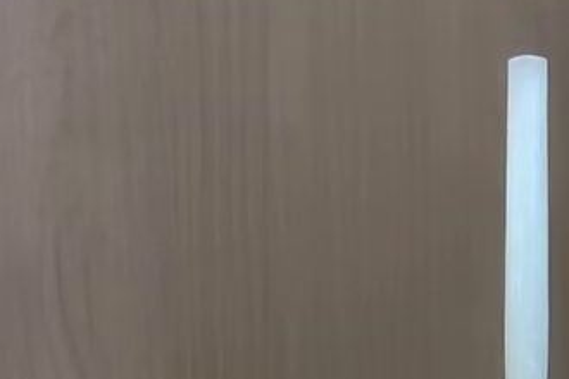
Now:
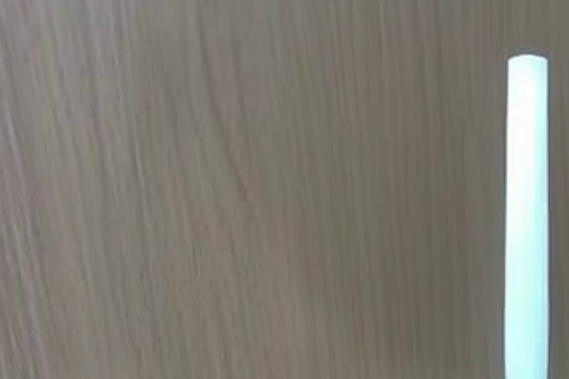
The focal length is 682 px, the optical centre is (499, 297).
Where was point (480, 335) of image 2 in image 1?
out of view
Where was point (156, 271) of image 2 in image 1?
out of view
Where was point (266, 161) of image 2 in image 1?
[115, 361]
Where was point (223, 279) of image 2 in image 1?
out of view
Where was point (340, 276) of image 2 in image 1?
out of view
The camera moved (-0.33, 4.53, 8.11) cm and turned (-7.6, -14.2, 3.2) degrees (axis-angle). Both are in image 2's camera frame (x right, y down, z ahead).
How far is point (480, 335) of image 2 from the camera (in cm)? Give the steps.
Match in image 1: out of view, so can't triangulate
Depth ≈ 32.3 cm
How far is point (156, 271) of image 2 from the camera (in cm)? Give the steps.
Match in image 1: out of view, so can't triangulate
Depth ≈ 23.3 cm
